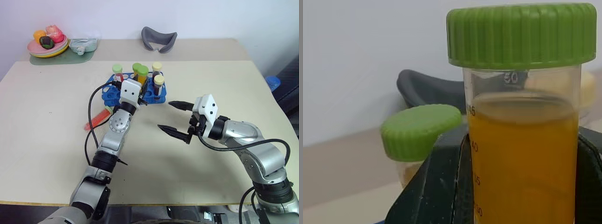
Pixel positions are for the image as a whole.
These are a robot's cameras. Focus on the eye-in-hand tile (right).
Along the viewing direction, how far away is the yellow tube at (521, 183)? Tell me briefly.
From where the picture was taken, the yellow tube at (521, 183) is about 79 millimetres away.
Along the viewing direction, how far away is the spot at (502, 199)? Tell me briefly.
From where the picture was taken, the spot at (502, 199) is about 82 millimetres away.
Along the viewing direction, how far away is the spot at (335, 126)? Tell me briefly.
From where the picture was taken, the spot at (335, 126) is about 517 millimetres away.
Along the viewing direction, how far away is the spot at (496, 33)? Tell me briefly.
From where the picture was taken, the spot at (496, 33) is about 68 millimetres away.
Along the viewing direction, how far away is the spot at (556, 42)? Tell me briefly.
From where the picture was taken, the spot at (556, 42) is about 68 millimetres away.
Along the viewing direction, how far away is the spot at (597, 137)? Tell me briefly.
From where the picture was taken, the spot at (597, 137) is about 89 millimetres away.
